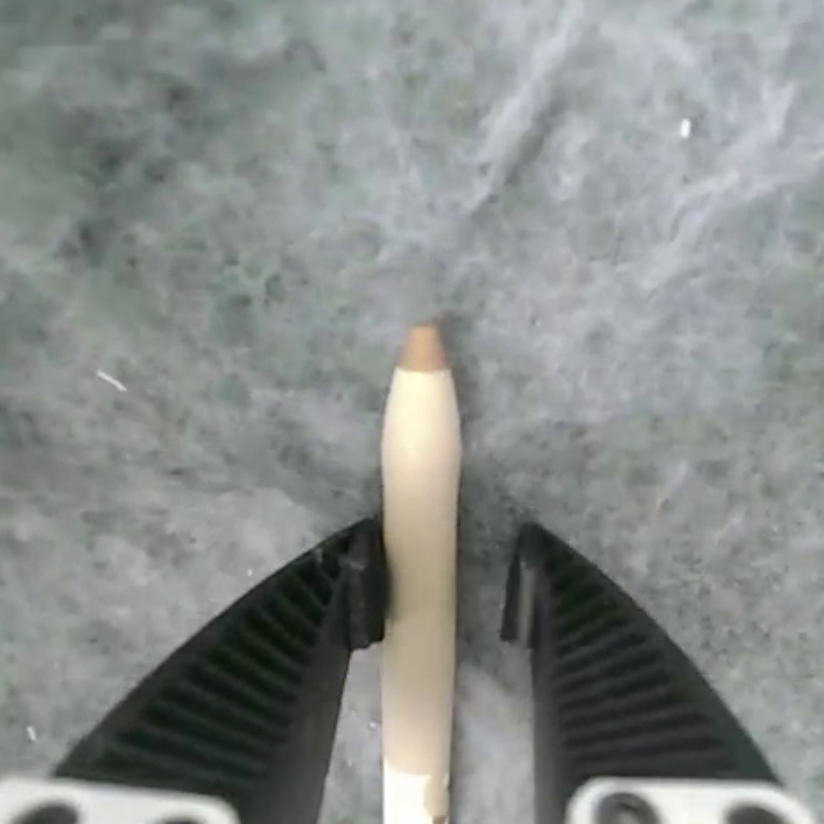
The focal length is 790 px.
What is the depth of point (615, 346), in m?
0.12
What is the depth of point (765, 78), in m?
0.11
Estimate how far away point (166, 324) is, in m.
0.12
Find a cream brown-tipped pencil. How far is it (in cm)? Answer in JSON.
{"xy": [420, 441], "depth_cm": 11.7}
